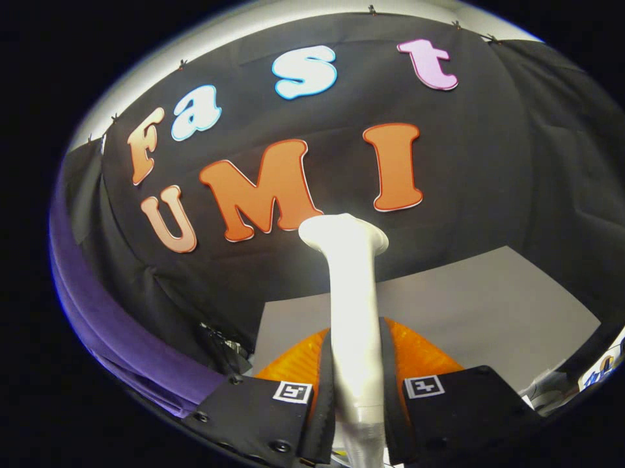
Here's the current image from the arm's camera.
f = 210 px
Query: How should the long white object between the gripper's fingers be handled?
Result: Keep a steady, gentle grip around its narrow shaft so it doesn't slip or tilt.
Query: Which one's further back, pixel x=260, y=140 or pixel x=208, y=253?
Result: pixel x=208, y=253
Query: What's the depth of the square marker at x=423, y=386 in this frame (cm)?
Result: 5.1cm
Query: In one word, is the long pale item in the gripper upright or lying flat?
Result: Upright
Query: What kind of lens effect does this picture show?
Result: It has a wide fisheye look, with curved edges and black corners around the round view.
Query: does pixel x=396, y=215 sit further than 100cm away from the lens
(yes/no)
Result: no
